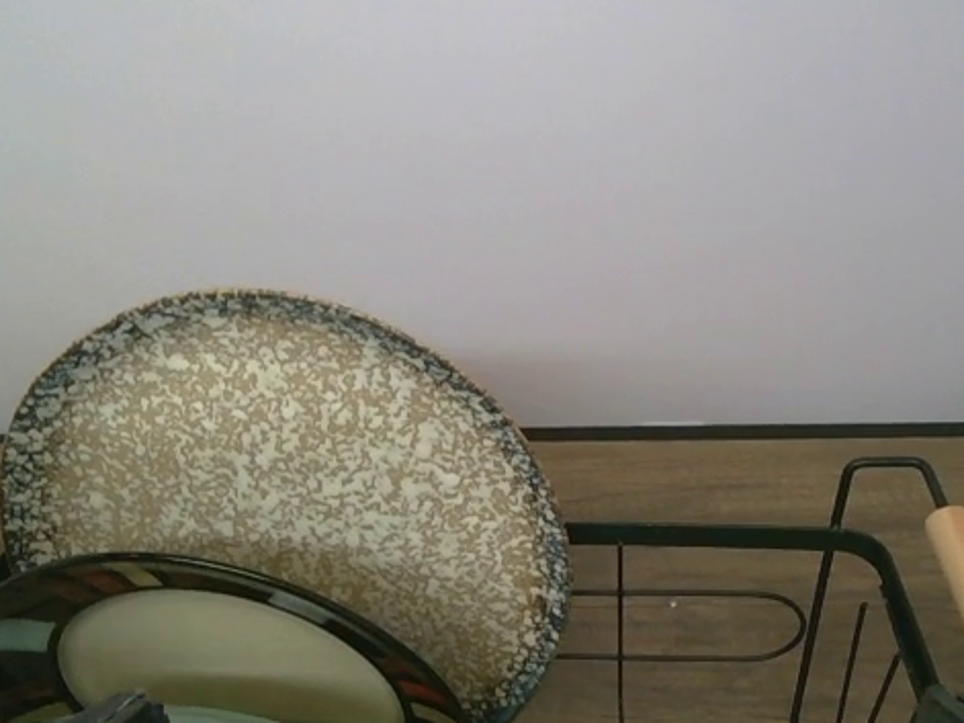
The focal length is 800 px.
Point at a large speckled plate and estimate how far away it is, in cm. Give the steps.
Position in the image: (271, 433)
Opposite edges: (36, 382), (567, 585)
Apparent size = sqrt((567 - 36)**2 + (585 - 382)**2) = 568 px
True size ~ 24.9 cm
Distance from the camera = focal length * true size / apparent size = 800 * 24.9 / 568 = 35.1 cm
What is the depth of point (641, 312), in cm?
61.7
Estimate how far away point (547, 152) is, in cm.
53.8
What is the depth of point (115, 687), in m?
0.360
